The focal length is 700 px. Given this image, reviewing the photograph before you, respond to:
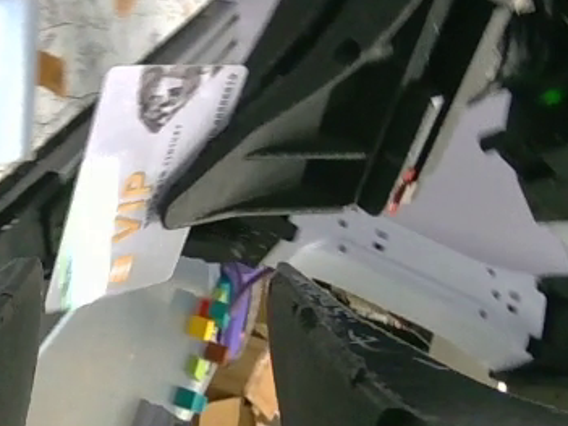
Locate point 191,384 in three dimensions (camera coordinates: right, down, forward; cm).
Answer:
(-13.2, 23.9, 97.3)

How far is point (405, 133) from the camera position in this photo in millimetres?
249

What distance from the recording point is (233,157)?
0.225 metres

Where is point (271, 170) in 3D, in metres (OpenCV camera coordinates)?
(-0.006, -0.015, 0.244)

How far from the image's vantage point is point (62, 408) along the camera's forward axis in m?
0.569

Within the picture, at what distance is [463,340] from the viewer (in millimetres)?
522

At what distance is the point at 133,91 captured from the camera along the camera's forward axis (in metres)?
0.185

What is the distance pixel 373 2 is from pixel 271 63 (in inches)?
1.45

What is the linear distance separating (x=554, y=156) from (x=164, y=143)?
19.3 cm

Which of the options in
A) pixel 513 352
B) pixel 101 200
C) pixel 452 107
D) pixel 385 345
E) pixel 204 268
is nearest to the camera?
pixel 385 345

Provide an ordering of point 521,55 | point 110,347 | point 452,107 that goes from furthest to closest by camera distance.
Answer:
point 110,347
point 521,55
point 452,107

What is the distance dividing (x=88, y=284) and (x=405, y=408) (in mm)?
160

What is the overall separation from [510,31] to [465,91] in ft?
0.138

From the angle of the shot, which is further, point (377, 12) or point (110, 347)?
point (110, 347)

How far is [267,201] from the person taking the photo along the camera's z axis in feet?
0.819

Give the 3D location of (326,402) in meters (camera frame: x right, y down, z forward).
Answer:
(0.005, 0.027, 0.102)

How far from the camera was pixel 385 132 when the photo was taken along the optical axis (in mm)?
251

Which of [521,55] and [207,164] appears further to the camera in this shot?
[521,55]

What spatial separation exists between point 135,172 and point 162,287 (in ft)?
1.851

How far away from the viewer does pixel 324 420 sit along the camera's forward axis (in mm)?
103

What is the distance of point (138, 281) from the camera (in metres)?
0.239

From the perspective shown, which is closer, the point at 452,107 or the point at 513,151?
the point at 452,107
